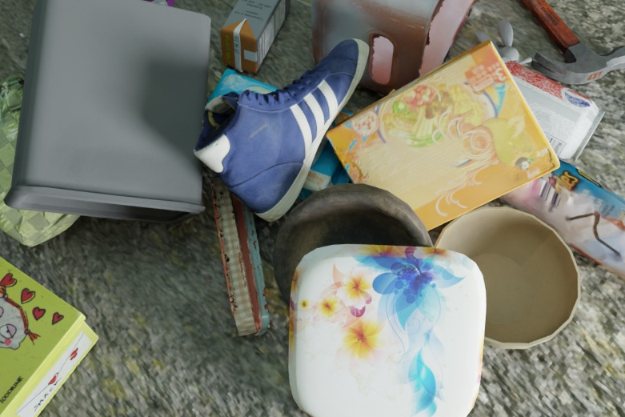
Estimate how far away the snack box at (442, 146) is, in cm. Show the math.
Edge pixels: (355, 183), (520, 92)
Actual size ≈ 20.2 cm
Size in pixels = √((520 − 355)² + (183 − 92)²) = 188 px
Focal length ≈ 730 px
Distance from the camera = focal length × actual size ÷ size in pixels = 730 × 20.2 ÷ 188 = 78.4 cm
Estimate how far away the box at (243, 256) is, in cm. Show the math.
Edge pixels: (219, 179), (248, 335)
Actual size ≈ 17.4 cm
Size in pixels = √((248 − 219)² + (335 − 179)²) = 159 px
Distance from the camera = focal length × actual size ÷ size in pixels = 730 × 17.4 ÷ 159 = 79.9 cm
